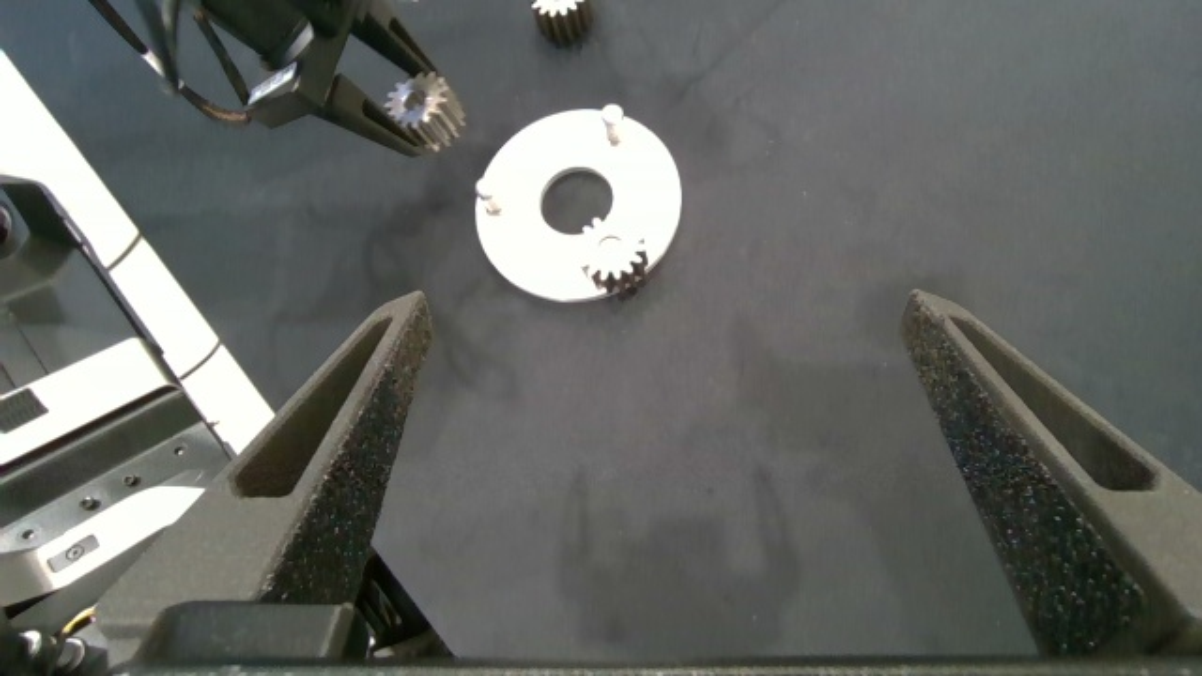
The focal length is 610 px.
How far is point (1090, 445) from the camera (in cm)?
8.5
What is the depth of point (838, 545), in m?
0.333
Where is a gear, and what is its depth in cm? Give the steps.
Pixel: (423, 106)
Opposite edges: (407, 130), (448, 89)
Size in pixels = sqrt((448 - 407)^2 + (130 - 89)^2) = 58 px
Real size ≈ 3.5 cm
Distance = focal length * real size / size in pixels = 610 * 3.5 / 58 = 36.8 cm
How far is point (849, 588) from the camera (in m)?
0.327
